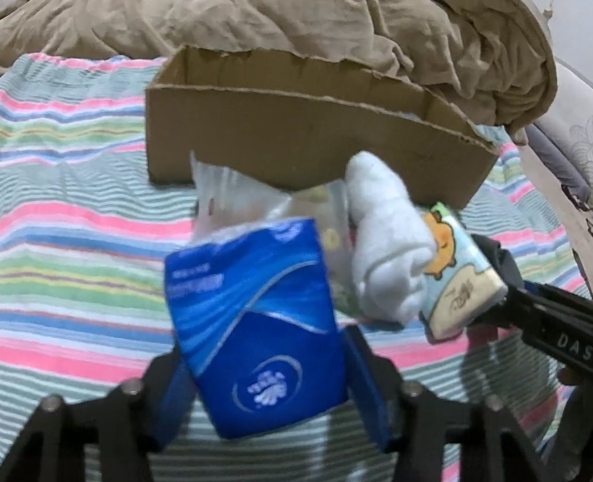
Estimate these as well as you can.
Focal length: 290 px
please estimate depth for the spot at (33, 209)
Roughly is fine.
Somewhere near 0.12 m.
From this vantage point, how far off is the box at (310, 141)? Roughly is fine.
Somewhere near 0.16 m.
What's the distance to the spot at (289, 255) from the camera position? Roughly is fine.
It's roughly 0.10 m from the lens.
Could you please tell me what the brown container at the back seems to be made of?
Cardboard
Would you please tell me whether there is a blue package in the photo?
Yes, there is a blue package between the gripper's jaws.
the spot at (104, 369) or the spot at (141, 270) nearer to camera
the spot at (104, 369)
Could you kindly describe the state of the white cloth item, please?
Rolled up
